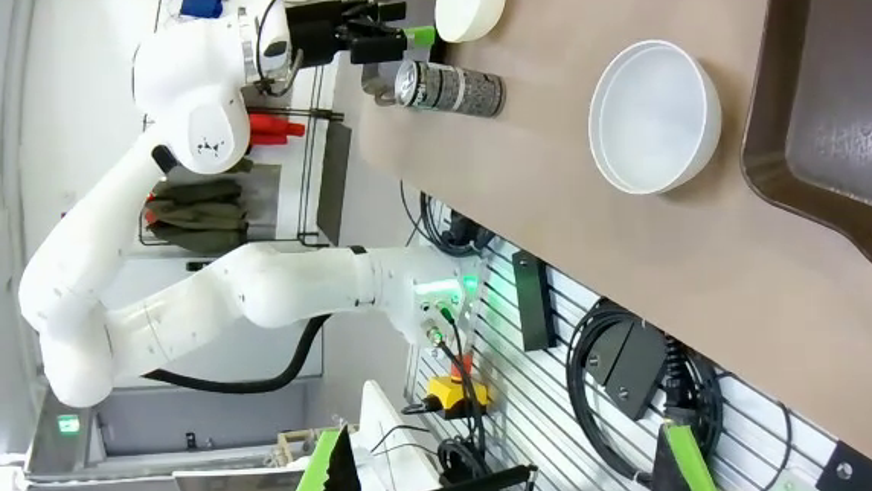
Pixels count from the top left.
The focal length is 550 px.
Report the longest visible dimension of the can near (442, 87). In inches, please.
Maybe 4.9 inches.
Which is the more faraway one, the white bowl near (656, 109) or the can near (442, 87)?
I think the can.
